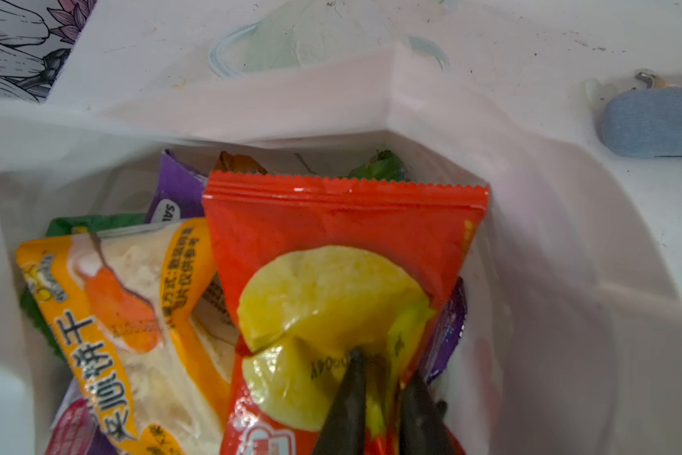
Making a two-panel strip of the red-yellow snack packet at (341, 256) and the green packet at (83, 224) arranged as they are in the photo, which panel goes on the left, the green packet at (83, 224) or the red-yellow snack packet at (341, 256)? The green packet
Starting at the green packet at (83, 224) in the picture, which direction, right or left, leads horizontally to the red-yellow snack packet at (341, 256)? Right
